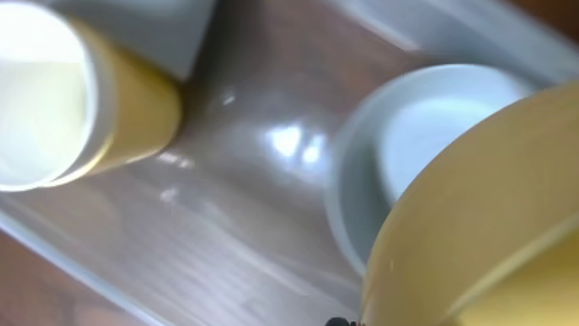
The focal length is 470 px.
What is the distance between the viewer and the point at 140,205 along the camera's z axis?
1.047 feet

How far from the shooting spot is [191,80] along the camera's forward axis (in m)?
0.31

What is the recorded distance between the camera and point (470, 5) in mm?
264

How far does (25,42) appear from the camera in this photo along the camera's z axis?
0.21 metres

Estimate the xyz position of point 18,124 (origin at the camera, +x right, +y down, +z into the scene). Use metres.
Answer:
(-0.112, -0.016, 0.214)

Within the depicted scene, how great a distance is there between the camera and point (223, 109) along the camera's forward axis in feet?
0.99

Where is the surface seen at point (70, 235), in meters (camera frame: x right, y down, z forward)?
(-0.143, 0.048, 0.332)

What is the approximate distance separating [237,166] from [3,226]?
16.9 centimetres

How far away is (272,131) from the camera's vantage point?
29.6 cm

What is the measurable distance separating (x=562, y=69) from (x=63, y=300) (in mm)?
351

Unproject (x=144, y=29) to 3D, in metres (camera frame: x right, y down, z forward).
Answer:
(-0.066, -0.062, 0.233)

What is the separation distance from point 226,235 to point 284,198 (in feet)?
0.15

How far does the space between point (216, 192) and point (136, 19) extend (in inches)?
4.56

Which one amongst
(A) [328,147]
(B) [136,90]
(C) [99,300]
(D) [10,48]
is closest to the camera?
(D) [10,48]

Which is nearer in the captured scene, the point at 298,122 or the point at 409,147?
the point at 409,147

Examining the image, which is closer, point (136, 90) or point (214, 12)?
point (136, 90)

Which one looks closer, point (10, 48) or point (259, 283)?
point (10, 48)

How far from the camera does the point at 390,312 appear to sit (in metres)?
0.08

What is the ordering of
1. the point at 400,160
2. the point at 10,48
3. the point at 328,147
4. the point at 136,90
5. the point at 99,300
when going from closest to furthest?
1. the point at 10,48
2. the point at 136,90
3. the point at 400,160
4. the point at 328,147
5. the point at 99,300

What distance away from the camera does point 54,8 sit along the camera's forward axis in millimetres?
239

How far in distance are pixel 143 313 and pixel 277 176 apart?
0.427ft

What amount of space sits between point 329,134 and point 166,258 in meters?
0.13

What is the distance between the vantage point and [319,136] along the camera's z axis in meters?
0.29
